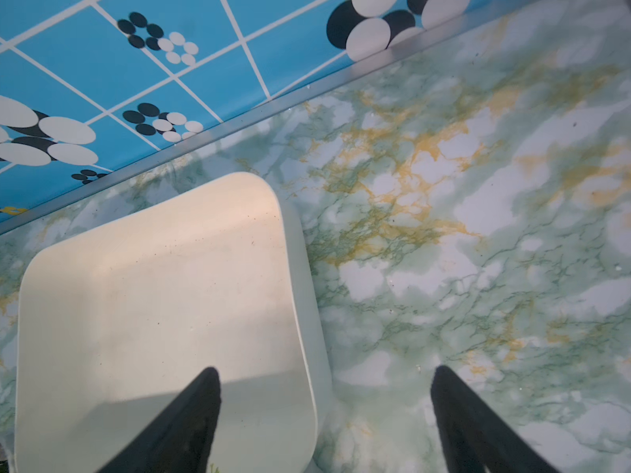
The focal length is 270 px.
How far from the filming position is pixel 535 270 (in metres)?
0.246

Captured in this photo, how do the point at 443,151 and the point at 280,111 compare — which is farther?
the point at 280,111

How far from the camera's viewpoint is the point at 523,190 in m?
0.257

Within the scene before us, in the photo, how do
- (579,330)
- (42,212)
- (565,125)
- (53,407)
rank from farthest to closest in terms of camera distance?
1. (42,212)
2. (53,407)
3. (565,125)
4. (579,330)

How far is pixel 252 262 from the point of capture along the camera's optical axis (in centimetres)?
32.2

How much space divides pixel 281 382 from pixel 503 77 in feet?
1.275

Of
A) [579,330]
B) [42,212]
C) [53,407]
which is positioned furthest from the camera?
[42,212]

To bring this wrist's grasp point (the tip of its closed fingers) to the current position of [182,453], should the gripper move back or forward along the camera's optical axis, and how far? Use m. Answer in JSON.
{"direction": "back", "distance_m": 0.022}

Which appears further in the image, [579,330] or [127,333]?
[127,333]

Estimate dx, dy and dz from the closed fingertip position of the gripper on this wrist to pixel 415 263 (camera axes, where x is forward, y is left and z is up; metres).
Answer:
(0.178, -0.103, 0.023)

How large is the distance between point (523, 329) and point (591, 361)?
0.053m

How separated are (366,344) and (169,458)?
0.757ft

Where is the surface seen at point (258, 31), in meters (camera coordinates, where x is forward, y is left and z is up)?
(0.287, 0.062, 0.210)

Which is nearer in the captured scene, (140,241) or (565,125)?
(565,125)

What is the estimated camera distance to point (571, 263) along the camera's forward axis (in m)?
0.239

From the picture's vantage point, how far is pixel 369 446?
0.858 feet

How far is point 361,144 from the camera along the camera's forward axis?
0.309 m

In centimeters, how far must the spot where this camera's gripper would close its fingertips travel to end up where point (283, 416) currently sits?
23.5

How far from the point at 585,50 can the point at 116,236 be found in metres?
0.550

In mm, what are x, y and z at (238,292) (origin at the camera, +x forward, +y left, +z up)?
(322, 92, -63)

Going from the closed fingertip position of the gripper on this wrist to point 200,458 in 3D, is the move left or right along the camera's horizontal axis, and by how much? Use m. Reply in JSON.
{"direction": "left", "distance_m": 0.036}

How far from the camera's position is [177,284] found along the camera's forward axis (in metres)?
0.347

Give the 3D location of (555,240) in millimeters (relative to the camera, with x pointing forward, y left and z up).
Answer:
(245, -224, -4)

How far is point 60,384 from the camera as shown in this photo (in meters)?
0.332

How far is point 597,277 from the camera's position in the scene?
0.232 meters

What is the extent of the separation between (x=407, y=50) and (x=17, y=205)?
68.4cm

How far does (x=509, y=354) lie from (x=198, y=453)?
10.61 inches
